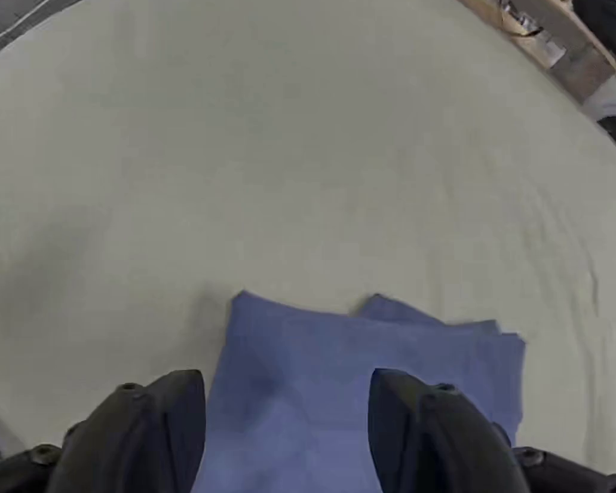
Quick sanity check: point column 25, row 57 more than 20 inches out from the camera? no
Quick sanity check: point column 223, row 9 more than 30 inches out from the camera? no
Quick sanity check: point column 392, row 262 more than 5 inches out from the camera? yes
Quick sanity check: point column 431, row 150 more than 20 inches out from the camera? no
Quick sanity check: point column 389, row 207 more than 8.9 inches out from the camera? yes
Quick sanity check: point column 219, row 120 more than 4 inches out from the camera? yes
